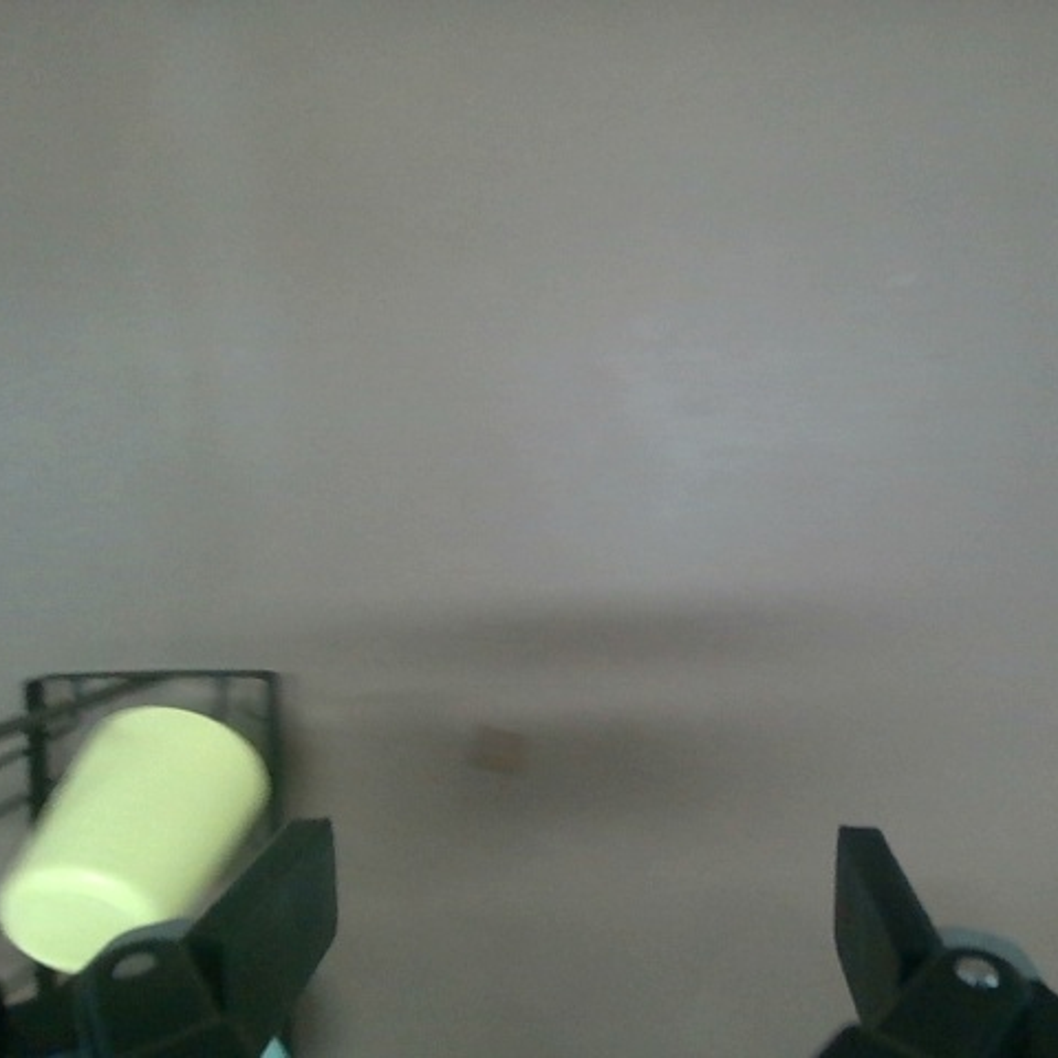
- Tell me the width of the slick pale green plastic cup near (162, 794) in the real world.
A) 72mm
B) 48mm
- A)
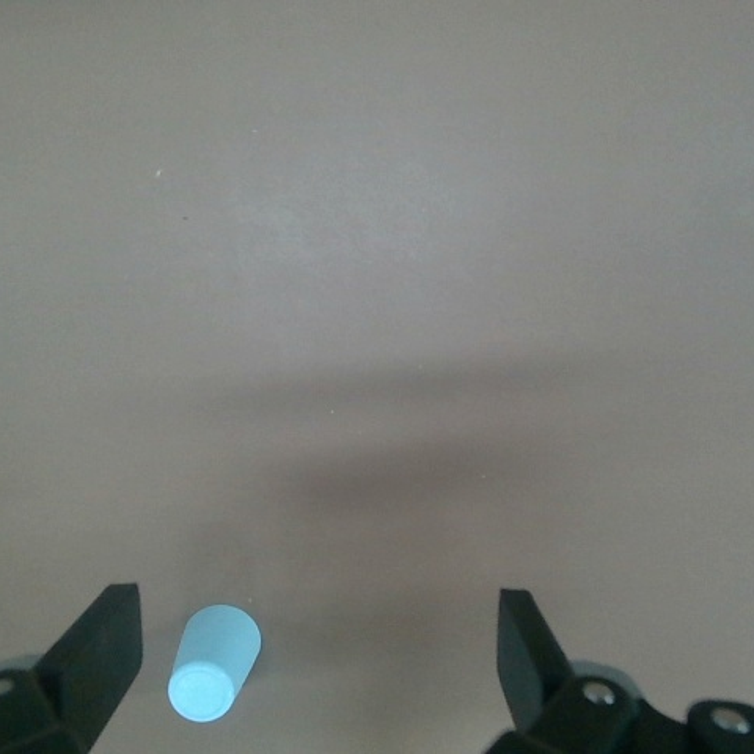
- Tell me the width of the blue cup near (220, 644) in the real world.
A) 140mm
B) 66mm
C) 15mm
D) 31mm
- B)
